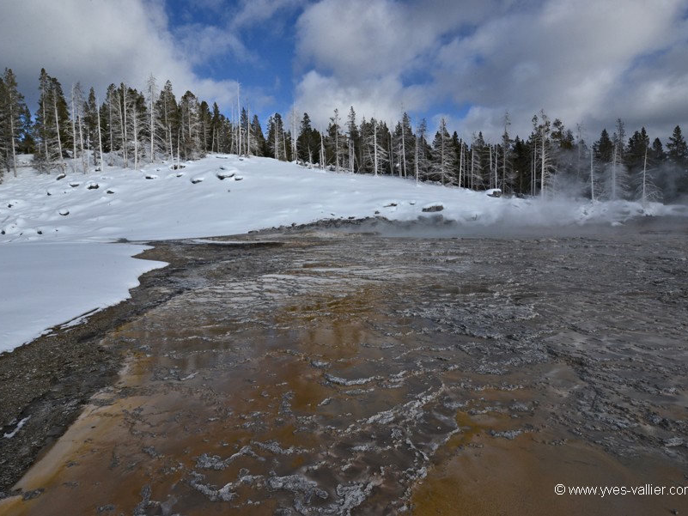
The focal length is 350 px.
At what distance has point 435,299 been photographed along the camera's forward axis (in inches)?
289

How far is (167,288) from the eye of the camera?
8606 mm

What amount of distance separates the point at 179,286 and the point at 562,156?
58955mm

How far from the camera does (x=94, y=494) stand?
7.92 ft

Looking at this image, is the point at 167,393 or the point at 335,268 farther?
the point at 335,268

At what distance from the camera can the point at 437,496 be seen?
2412 millimetres

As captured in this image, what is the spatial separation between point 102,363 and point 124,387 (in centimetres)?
86

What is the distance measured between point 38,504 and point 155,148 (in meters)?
60.5

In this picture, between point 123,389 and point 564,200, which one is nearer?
point 123,389

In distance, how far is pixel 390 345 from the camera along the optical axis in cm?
499

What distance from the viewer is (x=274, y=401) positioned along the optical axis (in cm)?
361

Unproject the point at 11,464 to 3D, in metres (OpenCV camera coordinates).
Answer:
(-2.55, 1.59, 2.65)

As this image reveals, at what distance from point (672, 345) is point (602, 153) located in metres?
64.6

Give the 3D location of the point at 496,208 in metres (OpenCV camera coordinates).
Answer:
(14.02, -4.58, 32.95)

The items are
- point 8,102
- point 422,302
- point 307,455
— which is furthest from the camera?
point 8,102

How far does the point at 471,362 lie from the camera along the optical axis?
14.5 ft

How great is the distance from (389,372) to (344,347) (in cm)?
97

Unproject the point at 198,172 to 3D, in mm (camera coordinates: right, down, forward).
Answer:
(-16983, -10021, 40909)

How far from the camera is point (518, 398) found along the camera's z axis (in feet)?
11.9

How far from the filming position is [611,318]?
588cm

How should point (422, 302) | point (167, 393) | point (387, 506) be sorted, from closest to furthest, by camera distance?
point (387, 506) < point (167, 393) < point (422, 302)

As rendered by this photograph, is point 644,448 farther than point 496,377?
No

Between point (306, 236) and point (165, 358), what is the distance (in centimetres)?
1860
